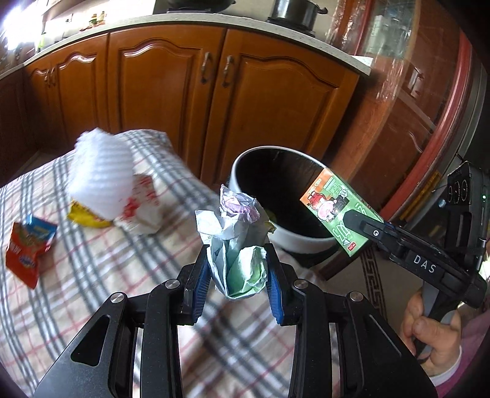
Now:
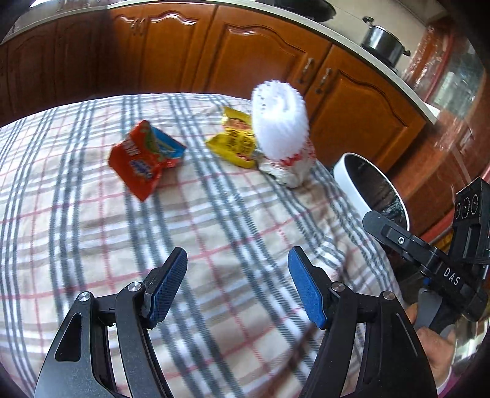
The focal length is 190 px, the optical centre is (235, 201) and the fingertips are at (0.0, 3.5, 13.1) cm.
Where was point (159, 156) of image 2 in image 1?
[33, 247]
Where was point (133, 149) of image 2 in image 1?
[16, 248]
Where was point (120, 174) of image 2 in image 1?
[15, 272]
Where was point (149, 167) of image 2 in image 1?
[31, 258]
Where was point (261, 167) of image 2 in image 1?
[116, 223]
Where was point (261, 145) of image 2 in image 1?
[91, 209]
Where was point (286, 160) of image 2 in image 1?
[125, 212]
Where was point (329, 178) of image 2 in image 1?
[205, 201]
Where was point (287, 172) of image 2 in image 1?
[133, 223]
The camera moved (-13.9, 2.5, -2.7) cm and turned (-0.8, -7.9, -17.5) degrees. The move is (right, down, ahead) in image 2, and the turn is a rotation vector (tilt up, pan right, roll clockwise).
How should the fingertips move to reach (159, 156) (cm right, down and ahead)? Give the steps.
In image 1: (33, 247)
Lens distortion: too large to triangulate
Depth by eye ≈ 16.9 cm
Right of the camera ≈ -7.4 cm
Down from the camera ≈ -4.4 cm
Offset = (right, down, depth) - fingertips = (-7.4, -4.4, 16.9) - (0.0, 3.5, 13.1) = (-7.4, -7.9, 3.8) cm
Would closing now pinch that exact spot? no
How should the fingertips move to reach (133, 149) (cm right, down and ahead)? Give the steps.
In image 1: (16, 248)
Lens distortion: too large to triangulate
Depth by eye ≈ 15.0 cm
Right of the camera ≈ -9.3 cm
Down from the camera ≈ -4.7 cm
Offset = (right, down, depth) - fingertips = (-9.3, -4.7, 15.0) - (0.0, 3.5, 13.1) = (-9.3, -8.2, 1.9) cm
Would closing now pinch that exact spot? no
